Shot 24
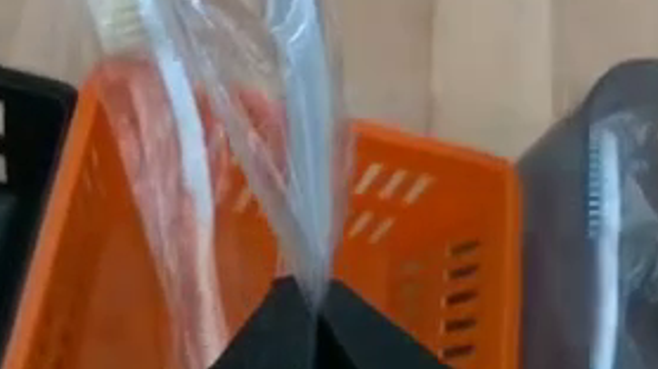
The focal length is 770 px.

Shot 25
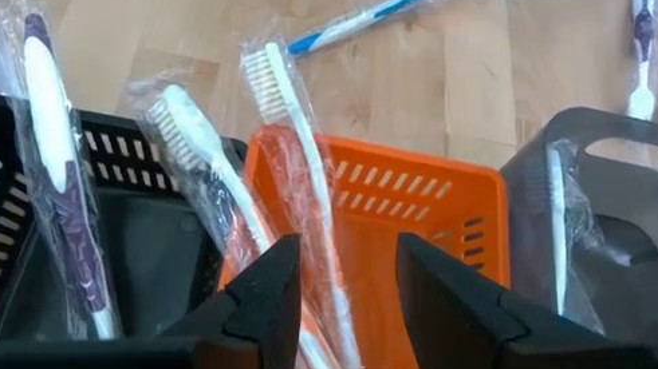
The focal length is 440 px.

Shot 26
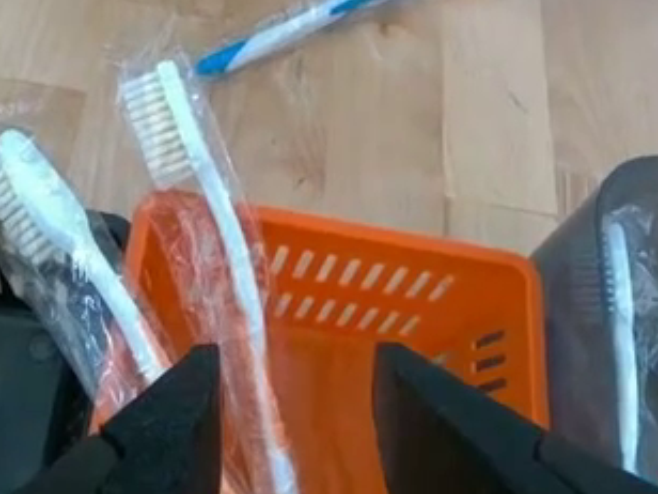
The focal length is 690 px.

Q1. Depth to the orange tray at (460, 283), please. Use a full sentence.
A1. From the viewpoint of this photo, the orange tray at (460, 283) is 8.1 in away.

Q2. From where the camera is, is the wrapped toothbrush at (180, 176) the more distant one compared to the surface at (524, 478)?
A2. Yes

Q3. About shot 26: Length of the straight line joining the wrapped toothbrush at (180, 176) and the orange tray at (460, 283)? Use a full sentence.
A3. The real-world distance between the wrapped toothbrush at (180, 176) and the orange tray at (460, 283) is approximately 3.4 in.

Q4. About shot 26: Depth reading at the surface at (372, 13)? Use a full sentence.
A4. Looking through the camera, the surface at (372, 13) is about 11.7 in away.

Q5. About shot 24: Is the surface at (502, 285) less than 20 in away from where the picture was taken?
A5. Yes

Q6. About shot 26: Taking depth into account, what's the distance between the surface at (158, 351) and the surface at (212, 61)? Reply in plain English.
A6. Straight-line distance, the surface at (158, 351) to the surface at (212, 61): 5.3 in.

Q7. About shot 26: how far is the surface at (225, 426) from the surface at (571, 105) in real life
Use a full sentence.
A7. The distance of the surface at (571, 105) from the surface at (225, 426) is about 8.4 in.

